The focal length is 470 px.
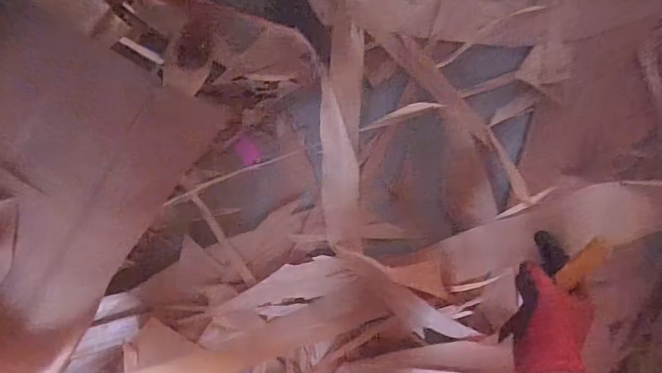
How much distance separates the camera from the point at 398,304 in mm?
699

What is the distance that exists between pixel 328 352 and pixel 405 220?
24.1cm

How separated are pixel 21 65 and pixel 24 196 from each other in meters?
0.153

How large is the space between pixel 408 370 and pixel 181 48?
0.589 metres

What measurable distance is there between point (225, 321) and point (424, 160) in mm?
388

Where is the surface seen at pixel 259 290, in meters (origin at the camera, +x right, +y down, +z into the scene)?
(-0.109, 0.159, 0.724)

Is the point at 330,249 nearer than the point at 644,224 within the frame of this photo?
No

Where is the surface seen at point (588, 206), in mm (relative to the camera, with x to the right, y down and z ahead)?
(306, 23, 564)

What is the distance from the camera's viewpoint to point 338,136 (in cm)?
64.7

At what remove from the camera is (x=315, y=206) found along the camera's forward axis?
0.719 metres

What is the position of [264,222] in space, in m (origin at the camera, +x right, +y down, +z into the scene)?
(-0.102, 0.056, 0.727)

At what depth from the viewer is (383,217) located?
725 mm

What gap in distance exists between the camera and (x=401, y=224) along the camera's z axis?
72.8 centimetres

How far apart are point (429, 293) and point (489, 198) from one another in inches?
6.60

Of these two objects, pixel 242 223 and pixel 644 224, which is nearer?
pixel 644 224

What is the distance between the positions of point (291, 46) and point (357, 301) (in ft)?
1.286

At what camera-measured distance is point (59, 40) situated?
21.94 inches

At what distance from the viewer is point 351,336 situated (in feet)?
2.409

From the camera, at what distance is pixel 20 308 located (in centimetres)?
56.5

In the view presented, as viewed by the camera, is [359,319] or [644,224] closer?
[644,224]

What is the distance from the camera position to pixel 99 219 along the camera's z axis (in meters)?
0.565
